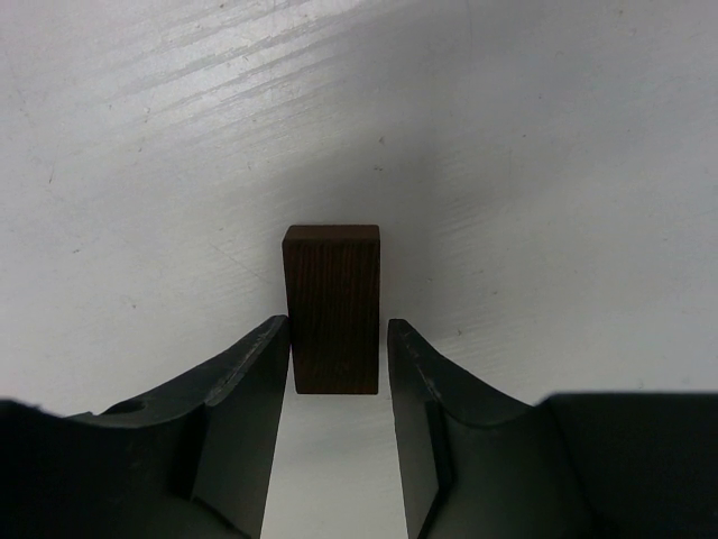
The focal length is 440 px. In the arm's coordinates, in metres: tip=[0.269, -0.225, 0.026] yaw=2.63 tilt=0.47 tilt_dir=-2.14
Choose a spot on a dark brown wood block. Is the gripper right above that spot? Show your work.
Dark brown wood block: at (330, 261)
Spot straight below the gripper: (338, 326)
Gap right in the picture: about -0.002 m
Gap up in the picture: about 0.028 m
Picture right, in the arm's axes = (cos(yaw), sin(yaw)) = (cos(2.63), sin(2.63)) = (-0.872, 0.490)
Picture up, in the arm's axes = (-sin(yaw), cos(yaw)) = (-0.490, -0.872)
Move = gap right * picture right + gap up * picture up = -0.002 * (-0.872, 0.490) + 0.028 * (-0.490, -0.872) = (-0.012, -0.025) m
Target = tip + move = (0.269, -0.225) + (-0.012, -0.025) = (0.257, -0.250) m
Length of the move = sqrt((-0.012)^2 + (-0.025)^2) = 0.028 m
Lined up (within 0.02 m)? 0.028 >= 0.02, so no
